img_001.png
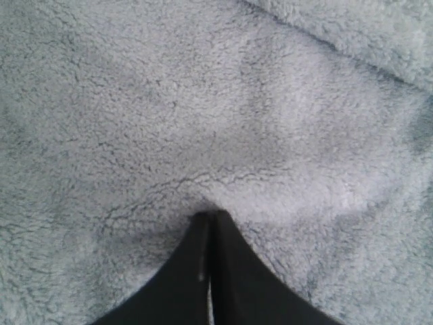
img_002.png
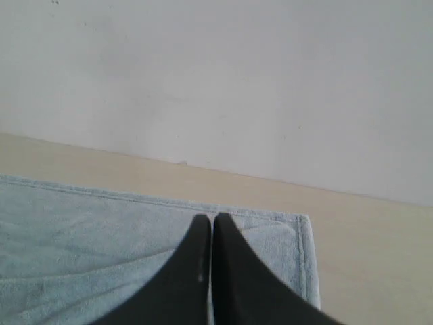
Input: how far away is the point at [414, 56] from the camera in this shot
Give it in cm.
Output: 53.6
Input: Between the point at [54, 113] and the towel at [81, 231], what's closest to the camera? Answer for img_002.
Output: towel at [81, 231]
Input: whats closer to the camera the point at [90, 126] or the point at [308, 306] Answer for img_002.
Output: point at [308, 306]
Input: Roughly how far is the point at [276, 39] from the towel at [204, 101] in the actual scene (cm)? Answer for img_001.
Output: 3.7
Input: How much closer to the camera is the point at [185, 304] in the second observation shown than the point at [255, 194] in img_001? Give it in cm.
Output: 5.5
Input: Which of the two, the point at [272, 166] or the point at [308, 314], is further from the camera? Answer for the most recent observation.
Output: point at [272, 166]
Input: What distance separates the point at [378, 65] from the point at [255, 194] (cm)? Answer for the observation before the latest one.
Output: 6.7
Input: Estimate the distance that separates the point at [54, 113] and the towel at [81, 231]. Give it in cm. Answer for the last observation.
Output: 37.9
